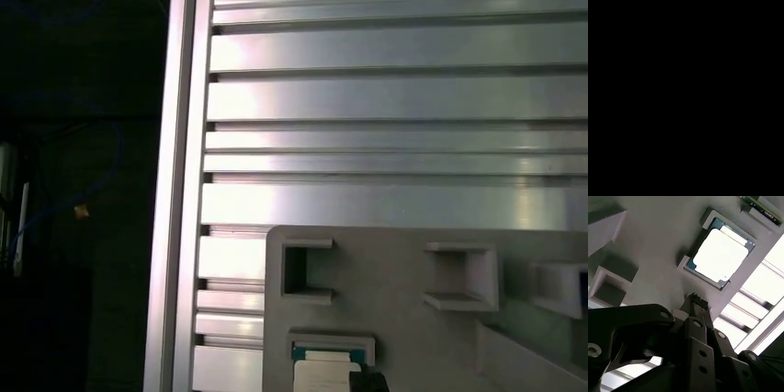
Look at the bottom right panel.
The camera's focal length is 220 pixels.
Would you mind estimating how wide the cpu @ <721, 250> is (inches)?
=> roughly 1.7 inches
